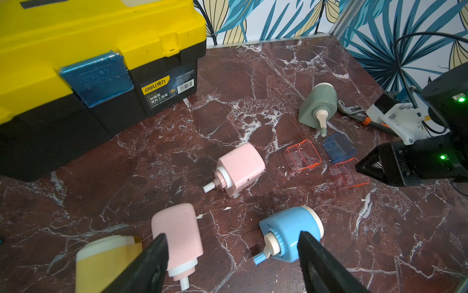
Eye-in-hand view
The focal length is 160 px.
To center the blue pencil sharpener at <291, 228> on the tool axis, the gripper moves 79 millimetres right and 108 millimetres down.
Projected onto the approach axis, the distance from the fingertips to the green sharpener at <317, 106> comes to 298 millimetres.
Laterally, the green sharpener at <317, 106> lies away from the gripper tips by 186 millimetres right.
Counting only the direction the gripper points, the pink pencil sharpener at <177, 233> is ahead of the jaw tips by 72 millimetres.
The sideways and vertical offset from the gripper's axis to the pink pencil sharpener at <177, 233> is 69 millimetres left and 93 millimetres down.
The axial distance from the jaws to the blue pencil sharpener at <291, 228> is 89 millimetres.
